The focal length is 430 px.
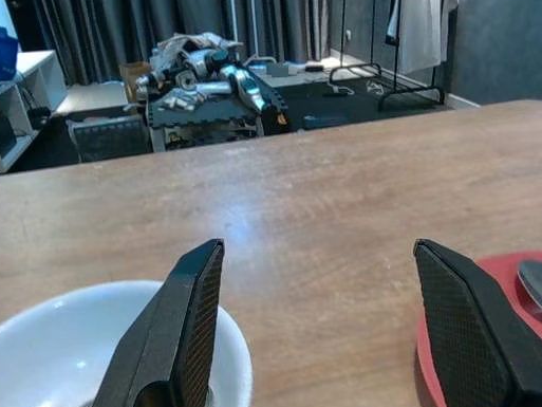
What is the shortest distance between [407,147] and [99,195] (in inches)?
14.04

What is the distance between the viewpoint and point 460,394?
0.267ft

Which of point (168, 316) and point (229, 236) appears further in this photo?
point (229, 236)

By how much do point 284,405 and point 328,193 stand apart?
0.787ft

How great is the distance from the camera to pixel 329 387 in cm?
22.4

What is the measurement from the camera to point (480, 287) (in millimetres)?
83

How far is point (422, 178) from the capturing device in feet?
1.441

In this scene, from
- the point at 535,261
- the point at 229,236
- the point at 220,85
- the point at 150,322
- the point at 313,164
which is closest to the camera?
the point at 150,322

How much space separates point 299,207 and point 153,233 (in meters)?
0.134

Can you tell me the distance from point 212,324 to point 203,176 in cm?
39.6

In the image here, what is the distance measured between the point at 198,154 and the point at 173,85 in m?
1.247

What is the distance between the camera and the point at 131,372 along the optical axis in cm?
6.8

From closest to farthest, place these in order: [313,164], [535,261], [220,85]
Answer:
[535,261] < [313,164] < [220,85]

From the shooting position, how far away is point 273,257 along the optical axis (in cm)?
33.2

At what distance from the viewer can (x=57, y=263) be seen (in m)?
0.343

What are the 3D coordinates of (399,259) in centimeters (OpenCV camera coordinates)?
(9.6, 4.1, 31.8)

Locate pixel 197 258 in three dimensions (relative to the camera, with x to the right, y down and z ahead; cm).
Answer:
(-1.6, 1.2, 9.4)

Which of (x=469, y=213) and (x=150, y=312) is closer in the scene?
(x=150, y=312)

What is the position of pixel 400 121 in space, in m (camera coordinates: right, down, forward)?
(0.185, -0.118, 0.605)

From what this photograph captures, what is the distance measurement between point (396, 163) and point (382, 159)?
0.020 meters

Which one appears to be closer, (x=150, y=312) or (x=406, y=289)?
(x=150, y=312)

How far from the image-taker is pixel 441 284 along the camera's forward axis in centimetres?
9.3

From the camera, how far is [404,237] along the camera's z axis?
1.133 ft
